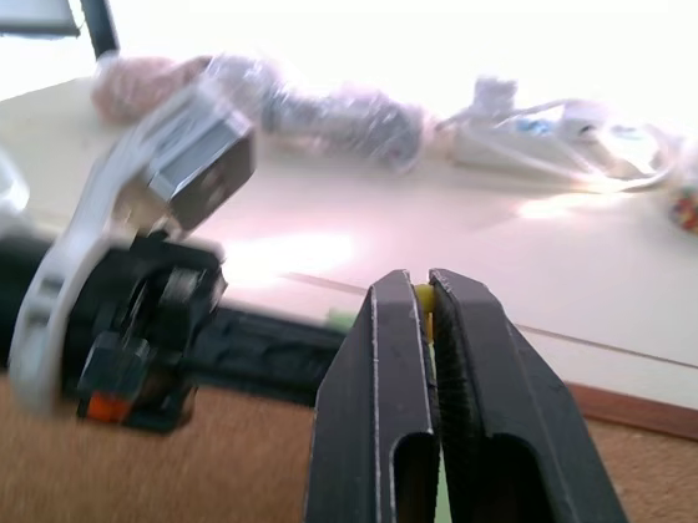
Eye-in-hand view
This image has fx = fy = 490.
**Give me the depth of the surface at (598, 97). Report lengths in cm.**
roughly 39.2 cm

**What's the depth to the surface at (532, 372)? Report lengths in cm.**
roughly 6.6 cm

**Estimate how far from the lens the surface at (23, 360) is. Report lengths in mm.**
roughly 131 mm

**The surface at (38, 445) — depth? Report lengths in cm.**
roughly 19.8 cm

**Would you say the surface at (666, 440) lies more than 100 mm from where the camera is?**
yes

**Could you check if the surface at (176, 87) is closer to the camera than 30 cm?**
no

